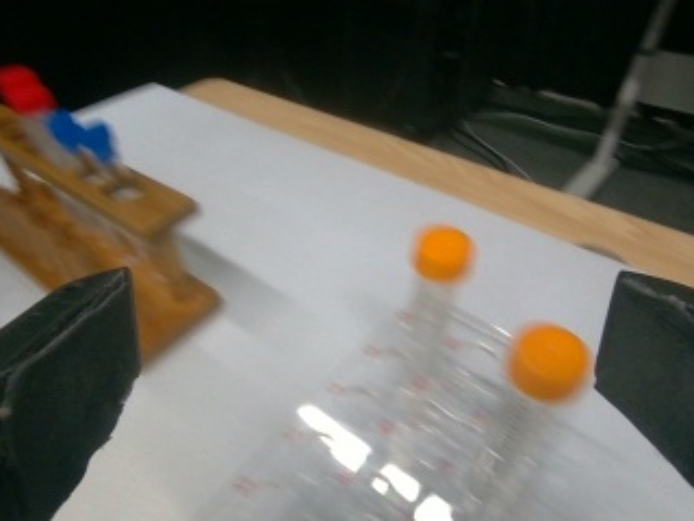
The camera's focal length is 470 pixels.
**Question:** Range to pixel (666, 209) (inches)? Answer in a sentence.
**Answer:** From the viewpoint of this photo, pixel (666, 209) is 57.7 inches away.

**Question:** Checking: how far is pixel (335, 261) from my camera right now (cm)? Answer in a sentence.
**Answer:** From where the picture was taken, pixel (335, 261) is about 34.5 centimeters away.

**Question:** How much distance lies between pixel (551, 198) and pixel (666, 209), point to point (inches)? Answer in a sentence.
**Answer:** The distance of pixel (551, 198) from pixel (666, 209) is about 50.6 inches.

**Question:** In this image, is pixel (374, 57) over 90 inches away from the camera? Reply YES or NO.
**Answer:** NO

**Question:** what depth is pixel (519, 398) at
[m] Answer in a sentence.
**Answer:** The range from the camera to pixel (519, 398) is 0.142 meters.

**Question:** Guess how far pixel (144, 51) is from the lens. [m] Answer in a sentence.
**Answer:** Seen from the camera, pixel (144, 51) lies at a depth of 1.196 meters.

